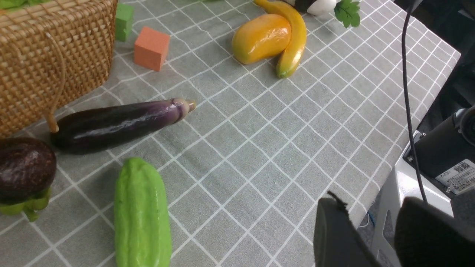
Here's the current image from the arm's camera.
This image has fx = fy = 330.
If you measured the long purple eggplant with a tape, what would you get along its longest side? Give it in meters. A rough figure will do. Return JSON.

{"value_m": 0.15}

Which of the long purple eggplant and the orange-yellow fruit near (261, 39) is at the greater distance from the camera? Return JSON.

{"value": "orange-yellow fruit"}

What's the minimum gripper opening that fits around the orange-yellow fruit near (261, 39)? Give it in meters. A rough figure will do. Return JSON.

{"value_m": 0.06}

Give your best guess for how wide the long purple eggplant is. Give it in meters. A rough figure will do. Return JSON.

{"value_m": 0.04}

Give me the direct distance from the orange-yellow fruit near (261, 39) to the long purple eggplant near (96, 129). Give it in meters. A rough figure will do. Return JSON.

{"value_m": 0.26}

